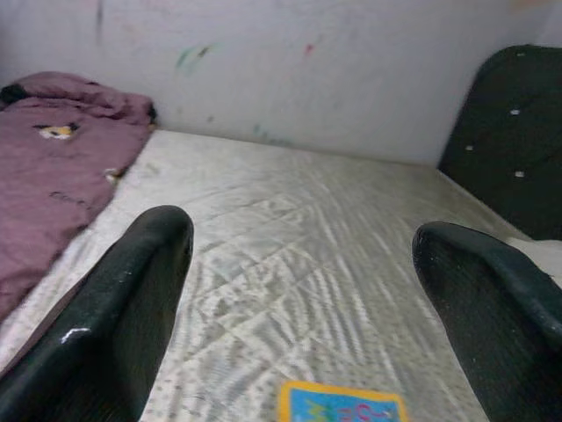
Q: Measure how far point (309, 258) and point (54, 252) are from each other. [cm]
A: approx. 48.2 cm
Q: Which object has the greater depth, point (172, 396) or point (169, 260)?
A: point (172, 396)
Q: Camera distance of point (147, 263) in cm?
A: approx. 7.2 cm
